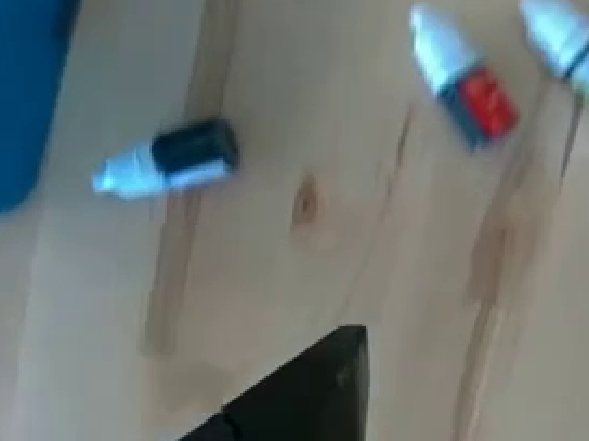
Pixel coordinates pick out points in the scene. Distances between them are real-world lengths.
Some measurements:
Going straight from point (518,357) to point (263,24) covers 145 mm.
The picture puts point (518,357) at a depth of 237 mm.
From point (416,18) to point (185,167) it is 89 mm.
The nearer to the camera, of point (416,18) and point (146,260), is point (416,18).
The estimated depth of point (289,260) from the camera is 252 mm.
